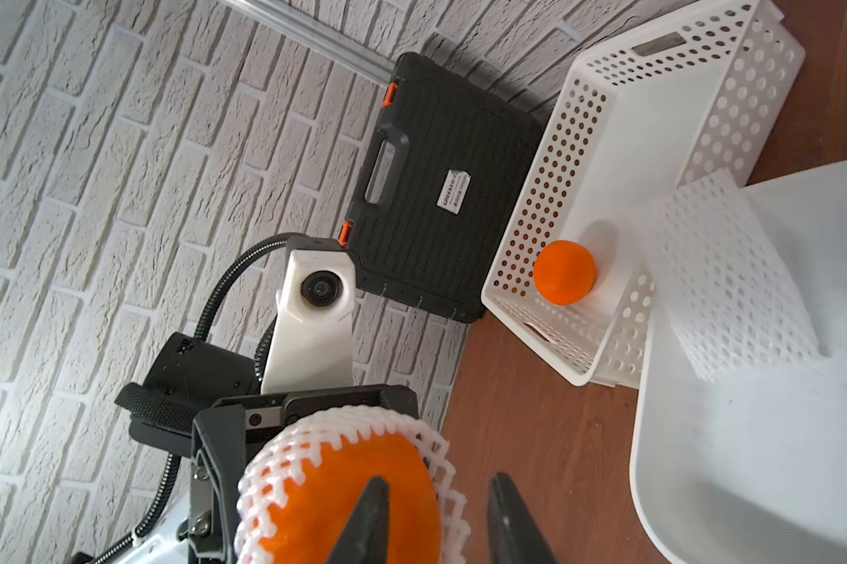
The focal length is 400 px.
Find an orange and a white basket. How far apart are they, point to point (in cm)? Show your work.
Orange: at (564, 263), depth ≈ 47.0 cm
White basket: at (674, 96), depth ≈ 44.8 cm
Difference in the image plane ≈ 21.2 cm
Depth difference = 47.0 − 44.8 = 2.2 cm
Straight-line distance = √(difference in the image plane² + depth difference²) = √(21.2² + 2.2²) = 21.3 cm
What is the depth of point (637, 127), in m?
0.490
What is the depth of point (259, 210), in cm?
70.1
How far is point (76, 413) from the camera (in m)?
0.619
